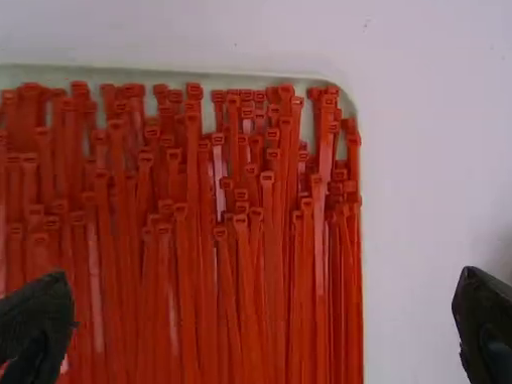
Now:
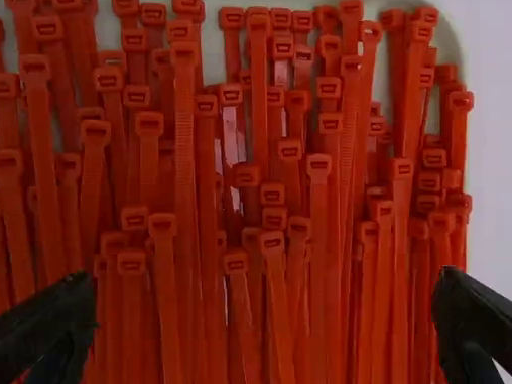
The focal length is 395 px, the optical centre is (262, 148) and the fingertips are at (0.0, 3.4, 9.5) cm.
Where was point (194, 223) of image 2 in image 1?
[197, 210]
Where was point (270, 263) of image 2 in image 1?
[240, 233]
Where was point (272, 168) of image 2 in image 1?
[241, 180]
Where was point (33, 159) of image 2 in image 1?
[113, 174]
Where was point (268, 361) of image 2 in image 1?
[239, 290]
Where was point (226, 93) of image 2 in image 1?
[215, 138]
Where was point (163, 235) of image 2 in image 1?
[181, 215]
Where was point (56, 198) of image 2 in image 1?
[124, 194]
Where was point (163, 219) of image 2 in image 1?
[181, 206]
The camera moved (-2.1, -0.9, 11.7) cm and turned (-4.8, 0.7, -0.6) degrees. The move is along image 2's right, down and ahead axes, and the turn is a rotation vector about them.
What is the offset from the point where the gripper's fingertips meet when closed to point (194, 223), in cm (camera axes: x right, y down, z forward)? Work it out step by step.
In image 1: (197, 210)
Lens distortion: small
With the camera's turn undone = (197, 210) rotated by (4.8, -0.7, 0.6) degrees = (192, 176)
Disparity in y = 176 - 223 = -47 px
Pixels from centre = 176 - 148 = 28 px
Depth = (focal length * move down - pixels from centre * move ahead) / disparity = (395 * (-0.9) - 28 * 11.7) / (-47) = (-355.5 - 327.6) / (-47) = -683.1 / (-47) = 14.5 cm
Right of the camera = (x - centre x) * depth / focal length = (194 - 262) * 14.5 / 395 = -2.5 cm
Down from the camera = (y - centre y) * depth / focal length = (223 - 148) * 14.5 / 395 = 2.8 cm
From the fingertips = (right, down, depth) - fingertips = (-2.5, 2.8, 14.5) - (0.0, 3.4, 9.5) = (-2.5, -0.6, 5.0) cm
Between the fingers? no
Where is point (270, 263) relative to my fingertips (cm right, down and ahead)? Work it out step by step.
In image 1: (240, 233)
Lens distortion: small
With the camera's turn undone = (240, 233) rotated by (4.8, -0.7, 0.6) degrees = (235, 199)
Disparity in y = 199 - 263 = -64 px
Pixels from centre = 199 - 148 = 51 px
Depth = (focal length * move down - pixels from centre * move ahead) / disparity = (395 * (-0.9) - 51 * 11.7) / (-64) = (-355.5 - 596.7) / (-64) = -952.2 / (-64) = 14.9 cm
Right of the camera = (x - centre x) * depth / focal length = (270 - 262) * 14.9 / 395 = 0.3 cm
Down from the camera = (y - centre y) * depth / focal length = (263 - 148) * 14.9 / 395 = 4.3 cm
From the fingertips = (right, down, depth) - fingertips = (0.3, 4.3, 14.9) - (0.0, 3.4, 9.5) = (0.3, 0.9, 5.4) cm
Between the fingers? no
